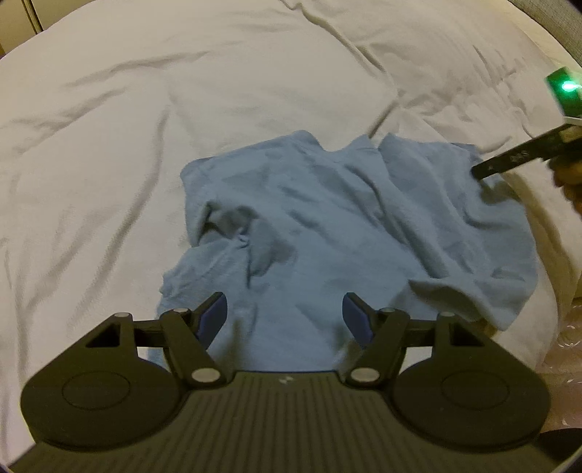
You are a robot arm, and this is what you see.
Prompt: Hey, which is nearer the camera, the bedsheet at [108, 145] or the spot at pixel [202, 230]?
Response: The spot at pixel [202, 230] is in front.

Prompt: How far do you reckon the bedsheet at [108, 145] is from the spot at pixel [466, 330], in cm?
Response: Just about 36 centimetres.

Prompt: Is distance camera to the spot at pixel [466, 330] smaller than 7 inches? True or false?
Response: True

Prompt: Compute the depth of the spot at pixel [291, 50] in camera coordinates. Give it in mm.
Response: About 334 millimetres from the camera.

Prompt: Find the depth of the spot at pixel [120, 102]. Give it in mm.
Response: The spot at pixel [120, 102] sits about 274 millimetres away.

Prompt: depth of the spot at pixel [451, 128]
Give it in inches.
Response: Roughly 13 inches from the viewpoint.

